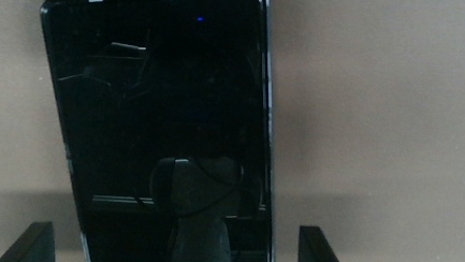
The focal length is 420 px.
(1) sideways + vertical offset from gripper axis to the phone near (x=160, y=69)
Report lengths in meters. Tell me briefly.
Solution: Just 0.004 meters to the left and 0.068 meters up.
